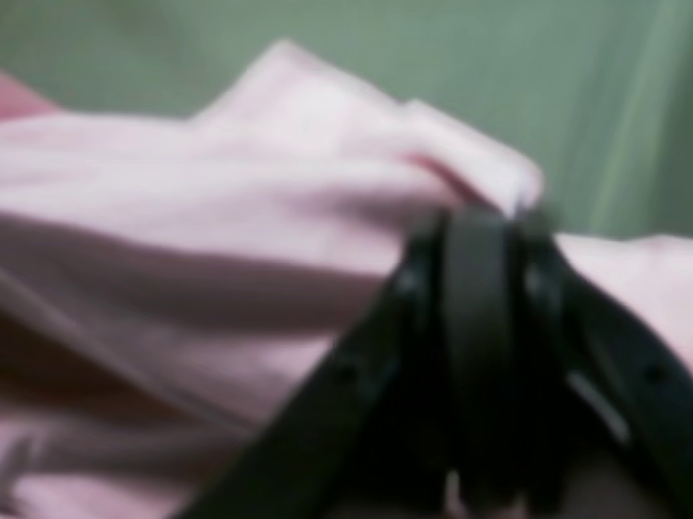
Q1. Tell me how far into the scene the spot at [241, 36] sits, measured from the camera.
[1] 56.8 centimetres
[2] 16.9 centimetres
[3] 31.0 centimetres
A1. [3] 31.0 centimetres

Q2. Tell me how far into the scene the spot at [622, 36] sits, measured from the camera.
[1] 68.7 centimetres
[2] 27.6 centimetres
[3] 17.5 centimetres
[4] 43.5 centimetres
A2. [2] 27.6 centimetres

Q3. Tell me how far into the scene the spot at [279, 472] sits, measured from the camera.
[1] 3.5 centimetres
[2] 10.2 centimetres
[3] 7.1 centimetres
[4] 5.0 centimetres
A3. [3] 7.1 centimetres

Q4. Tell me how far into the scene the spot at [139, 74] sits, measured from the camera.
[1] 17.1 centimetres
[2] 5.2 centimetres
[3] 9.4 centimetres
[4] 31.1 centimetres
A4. [4] 31.1 centimetres

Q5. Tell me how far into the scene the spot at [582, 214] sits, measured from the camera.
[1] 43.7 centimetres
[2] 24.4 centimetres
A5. [2] 24.4 centimetres

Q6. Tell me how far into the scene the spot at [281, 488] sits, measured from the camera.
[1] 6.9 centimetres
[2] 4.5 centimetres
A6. [1] 6.9 centimetres

